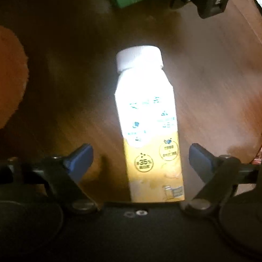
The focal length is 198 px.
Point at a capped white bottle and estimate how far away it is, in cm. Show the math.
Position in the image: (146, 122)
Endpoints: (120, 128), (176, 121)
Size in pixels = √((176 - 120)² + (128 - 121)²) = 56 px
Physical size ≈ 4.6 cm
Depth = focal length × physical size / size in pixels = 198 × 4.6 / 56 = 16.3 cm
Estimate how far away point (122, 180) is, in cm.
19.9
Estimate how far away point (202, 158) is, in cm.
11.2
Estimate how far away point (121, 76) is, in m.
0.17
